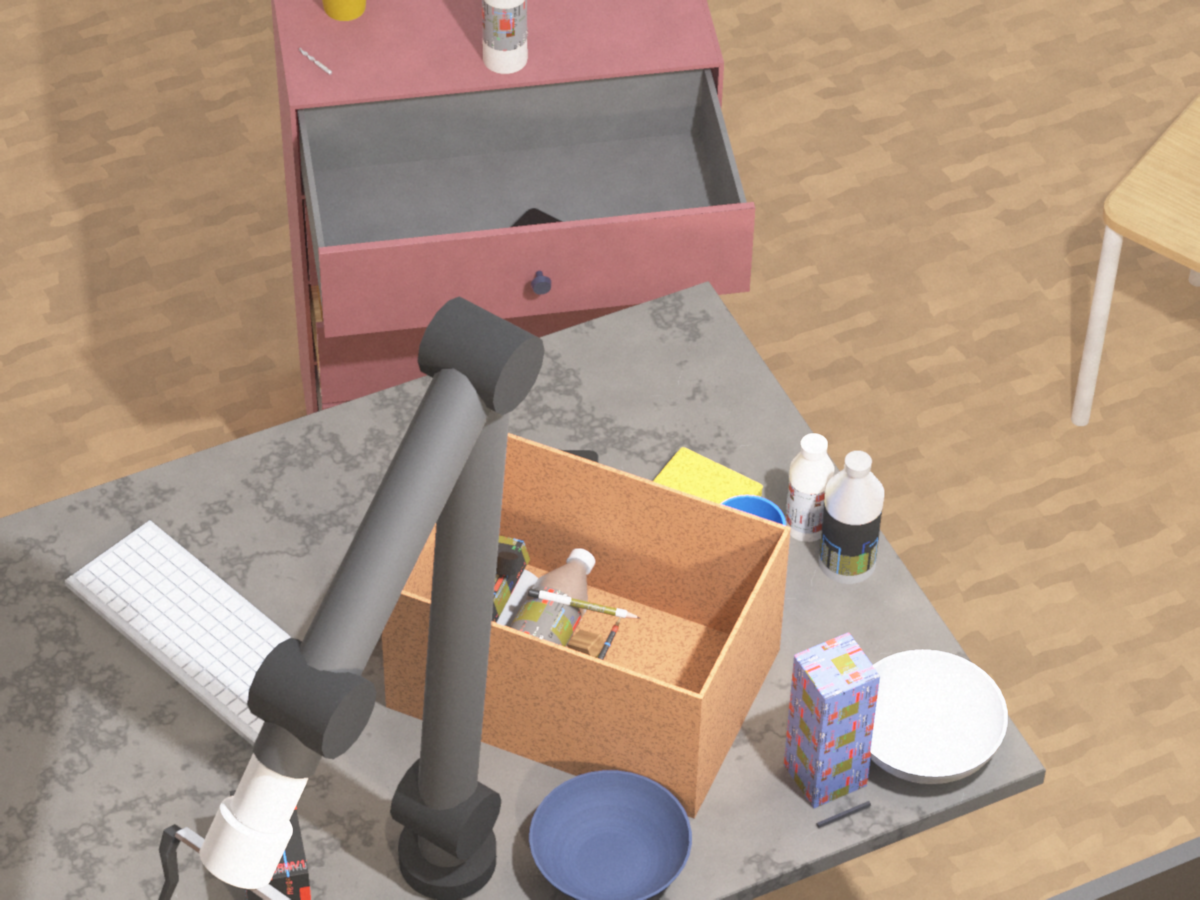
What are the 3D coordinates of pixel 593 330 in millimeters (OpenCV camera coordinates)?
(-8, -150, 4161)

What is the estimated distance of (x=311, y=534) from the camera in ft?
12.90

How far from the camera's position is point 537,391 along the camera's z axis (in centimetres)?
409.1

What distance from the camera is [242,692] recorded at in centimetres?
375.6

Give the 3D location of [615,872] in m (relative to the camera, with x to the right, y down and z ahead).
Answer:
(0.017, 0.462, 3.615)

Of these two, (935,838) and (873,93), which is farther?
(873,93)

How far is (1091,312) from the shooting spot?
16.427 feet

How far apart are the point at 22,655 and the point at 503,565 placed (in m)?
0.57

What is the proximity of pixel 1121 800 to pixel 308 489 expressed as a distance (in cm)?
139.2

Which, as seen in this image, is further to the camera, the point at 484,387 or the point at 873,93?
the point at 873,93

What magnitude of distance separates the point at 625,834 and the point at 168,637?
1.927 ft

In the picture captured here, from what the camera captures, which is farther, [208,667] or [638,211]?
[638,211]

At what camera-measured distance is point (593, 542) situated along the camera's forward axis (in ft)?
12.53

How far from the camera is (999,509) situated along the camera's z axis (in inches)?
199.59

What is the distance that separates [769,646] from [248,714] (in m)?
0.60

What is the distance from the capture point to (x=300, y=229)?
4.58 metres

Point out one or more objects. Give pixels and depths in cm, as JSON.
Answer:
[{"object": "bowl", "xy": [935, 717], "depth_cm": 376.1}]

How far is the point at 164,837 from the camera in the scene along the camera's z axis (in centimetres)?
316.0
